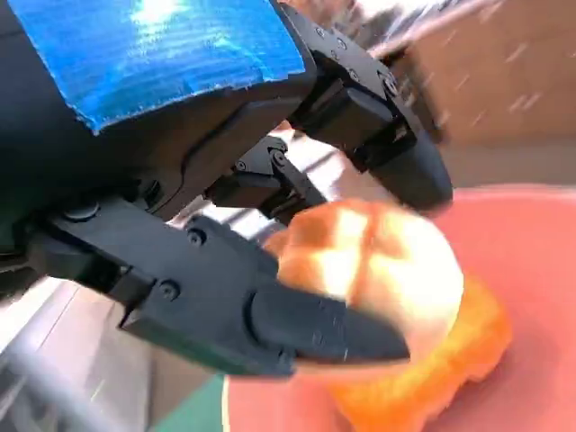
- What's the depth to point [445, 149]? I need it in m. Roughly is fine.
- 2.40 metres or so.
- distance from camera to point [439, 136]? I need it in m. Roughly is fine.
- Point [439, 136] sits about 2.36 metres away.
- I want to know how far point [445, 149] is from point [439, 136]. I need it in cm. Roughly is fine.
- The distance is about 11 centimetres.
